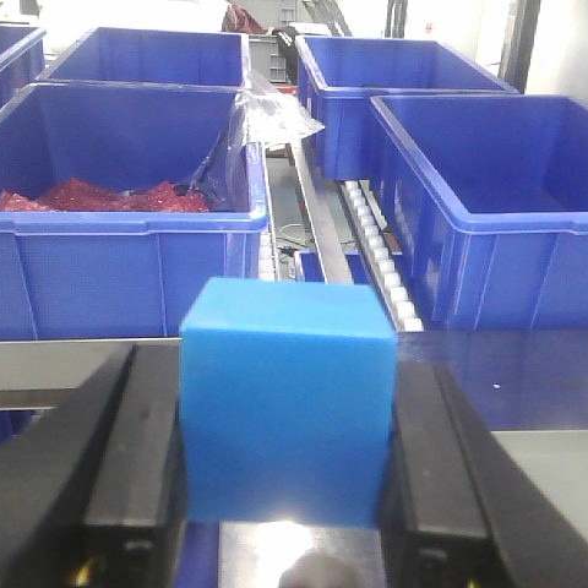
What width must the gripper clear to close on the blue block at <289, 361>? ~3.3 centimetres
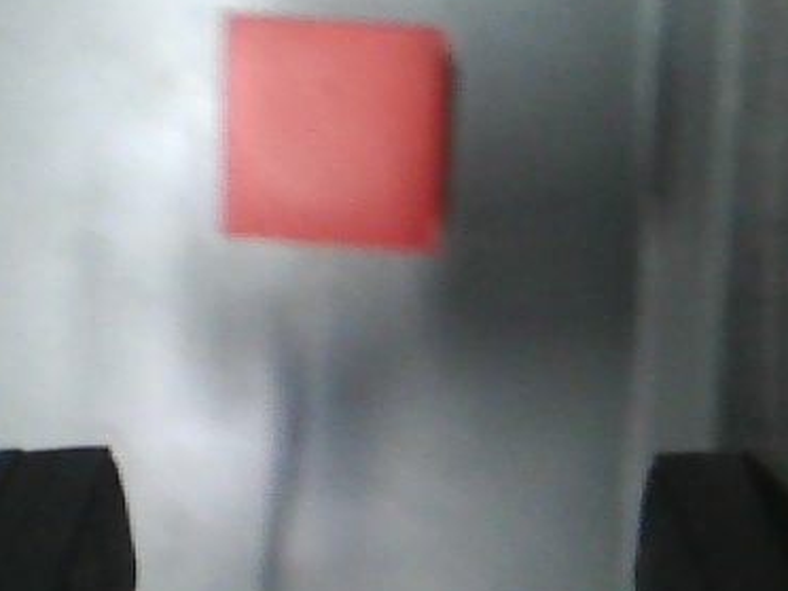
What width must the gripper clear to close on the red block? ~3.5 centimetres
